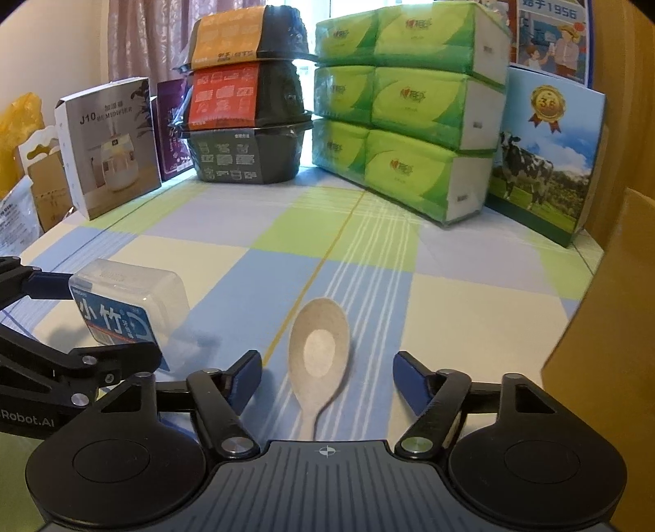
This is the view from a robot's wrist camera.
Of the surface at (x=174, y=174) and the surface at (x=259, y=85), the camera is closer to the surface at (x=259, y=85).
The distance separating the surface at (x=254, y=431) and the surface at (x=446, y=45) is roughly 349 mm.
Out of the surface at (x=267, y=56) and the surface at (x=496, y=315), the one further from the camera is the surface at (x=267, y=56).
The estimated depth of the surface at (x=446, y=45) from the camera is 214 mm.
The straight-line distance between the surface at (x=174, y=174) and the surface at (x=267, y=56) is 259 mm.
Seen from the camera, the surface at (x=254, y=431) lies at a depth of 138 mm.
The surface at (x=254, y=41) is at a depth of 286 mm.
